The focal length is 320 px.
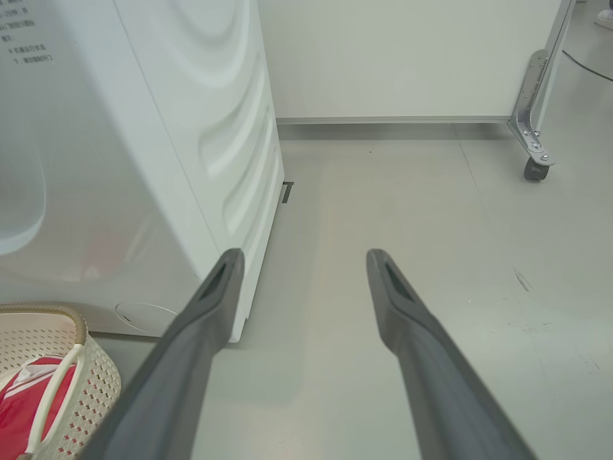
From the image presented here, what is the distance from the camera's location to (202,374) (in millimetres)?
74

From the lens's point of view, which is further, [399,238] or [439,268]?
[399,238]

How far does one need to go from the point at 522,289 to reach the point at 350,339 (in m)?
0.309

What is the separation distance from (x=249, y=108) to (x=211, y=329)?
19.90 inches

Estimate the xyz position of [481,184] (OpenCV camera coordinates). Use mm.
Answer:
(400, -106, 747)

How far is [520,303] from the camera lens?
0.521 m

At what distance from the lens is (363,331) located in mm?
500

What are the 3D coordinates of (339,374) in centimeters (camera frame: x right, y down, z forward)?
(4.7, 21.0, 45.0)

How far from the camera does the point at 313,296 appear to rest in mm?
555

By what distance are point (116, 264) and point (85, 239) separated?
0.136 feet

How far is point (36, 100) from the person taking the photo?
21.0 centimetres

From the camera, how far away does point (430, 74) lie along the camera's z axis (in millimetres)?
747

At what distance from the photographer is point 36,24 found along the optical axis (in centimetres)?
17.9

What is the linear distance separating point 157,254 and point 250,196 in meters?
0.226

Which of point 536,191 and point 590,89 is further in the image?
point 590,89

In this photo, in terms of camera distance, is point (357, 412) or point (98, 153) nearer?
point (98, 153)

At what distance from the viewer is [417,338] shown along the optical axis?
83mm
